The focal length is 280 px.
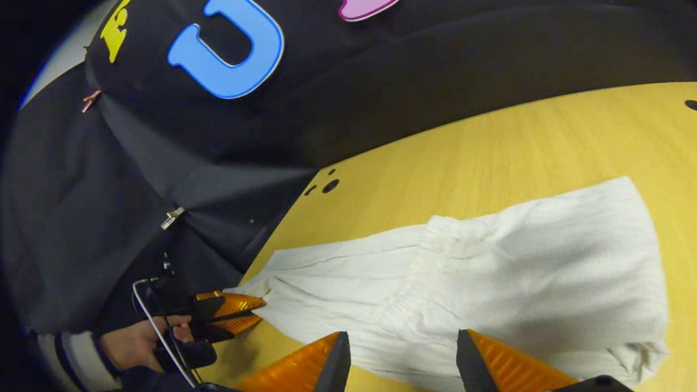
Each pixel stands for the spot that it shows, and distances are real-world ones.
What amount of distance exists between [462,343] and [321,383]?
0.269ft

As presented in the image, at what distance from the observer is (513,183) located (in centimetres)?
33.0

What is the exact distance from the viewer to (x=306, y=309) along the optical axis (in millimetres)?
358

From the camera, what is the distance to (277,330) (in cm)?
37.1

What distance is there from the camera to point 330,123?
2.149 ft

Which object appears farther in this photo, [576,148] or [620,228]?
[576,148]

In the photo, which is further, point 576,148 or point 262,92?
point 262,92

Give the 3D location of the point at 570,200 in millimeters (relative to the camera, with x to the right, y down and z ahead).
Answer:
(234, -1, 219)

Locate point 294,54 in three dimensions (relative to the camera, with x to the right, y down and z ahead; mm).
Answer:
(-127, -338, 493)

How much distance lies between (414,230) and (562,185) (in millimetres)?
217

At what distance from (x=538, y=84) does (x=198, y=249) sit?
1158 millimetres

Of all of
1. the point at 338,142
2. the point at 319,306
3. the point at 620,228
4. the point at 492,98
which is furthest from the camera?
the point at 338,142

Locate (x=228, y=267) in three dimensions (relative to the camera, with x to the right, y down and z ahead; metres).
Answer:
(-0.459, 0.287, 0.912)

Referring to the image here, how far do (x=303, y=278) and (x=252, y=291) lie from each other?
112 mm

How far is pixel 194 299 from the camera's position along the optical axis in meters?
0.331

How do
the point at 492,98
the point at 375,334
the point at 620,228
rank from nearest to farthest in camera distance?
the point at 620,228 < the point at 375,334 < the point at 492,98

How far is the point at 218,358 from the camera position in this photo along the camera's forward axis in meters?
0.409

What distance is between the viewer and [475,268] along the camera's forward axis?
242 mm

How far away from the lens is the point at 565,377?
0.058 metres

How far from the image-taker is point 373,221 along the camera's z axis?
46.8cm

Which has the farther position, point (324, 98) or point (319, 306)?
point (324, 98)

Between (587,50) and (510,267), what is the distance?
20.84 inches

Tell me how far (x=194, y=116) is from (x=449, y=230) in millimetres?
736
